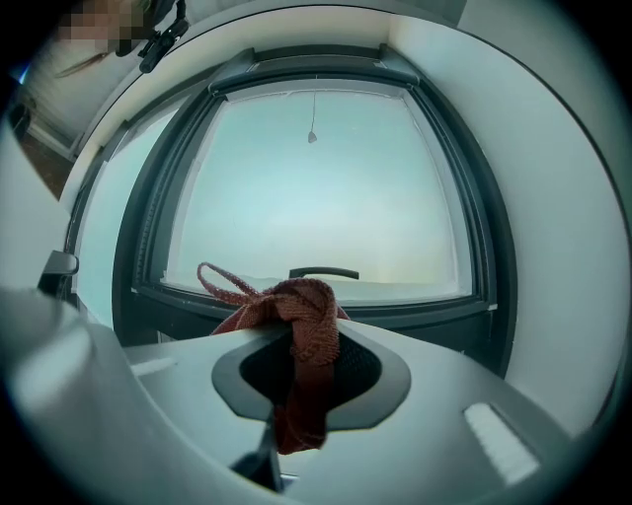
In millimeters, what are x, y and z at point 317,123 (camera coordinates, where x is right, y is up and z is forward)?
(4, 381, 381)

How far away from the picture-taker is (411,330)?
0.197m

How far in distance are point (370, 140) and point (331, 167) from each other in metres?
0.161

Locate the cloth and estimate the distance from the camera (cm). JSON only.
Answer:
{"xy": [301, 330], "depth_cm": 7.8}

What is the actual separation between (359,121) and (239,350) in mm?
576

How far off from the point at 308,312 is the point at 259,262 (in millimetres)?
253

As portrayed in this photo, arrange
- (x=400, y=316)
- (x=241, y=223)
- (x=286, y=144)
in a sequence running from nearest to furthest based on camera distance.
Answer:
(x=400, y=316) < (x=241, y=223) < (x=286, y=144)

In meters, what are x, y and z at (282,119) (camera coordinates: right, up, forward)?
(-0.109, 0.418, 0.394)

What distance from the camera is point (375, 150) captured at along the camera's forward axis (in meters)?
0.353

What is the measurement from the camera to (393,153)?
0.350 metres

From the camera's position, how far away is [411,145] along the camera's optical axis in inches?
14.00

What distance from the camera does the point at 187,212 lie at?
0.343m

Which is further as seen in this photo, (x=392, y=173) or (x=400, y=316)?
(x=392, y=173)

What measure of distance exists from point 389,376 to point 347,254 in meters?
0.262

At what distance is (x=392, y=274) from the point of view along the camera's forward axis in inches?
11.32

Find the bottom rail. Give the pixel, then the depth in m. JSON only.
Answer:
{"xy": [415, 314], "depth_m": 0.211}

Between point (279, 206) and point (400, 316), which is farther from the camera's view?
point (279, 206)

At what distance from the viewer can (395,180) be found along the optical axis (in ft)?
1.089

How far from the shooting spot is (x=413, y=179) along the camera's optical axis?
1.088 ft
